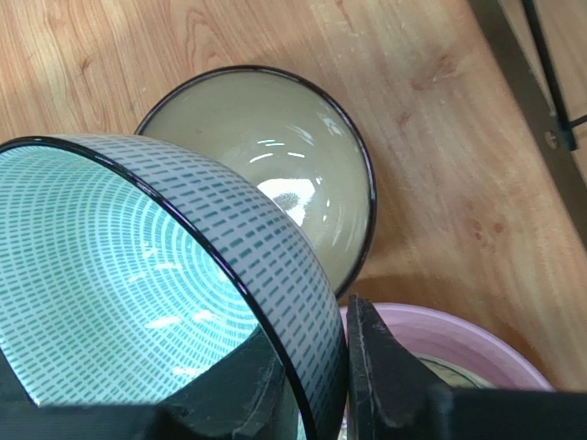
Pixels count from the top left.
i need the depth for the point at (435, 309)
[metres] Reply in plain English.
Estimated at 0.291 m.

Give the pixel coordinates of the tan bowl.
(295, 158)

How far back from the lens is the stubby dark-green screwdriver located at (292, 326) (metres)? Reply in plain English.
This image doesn't seem to have a stubby dark-green screwdriver in it.

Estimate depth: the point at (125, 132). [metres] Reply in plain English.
The camera is 0.350 m from the point at (125, 132).

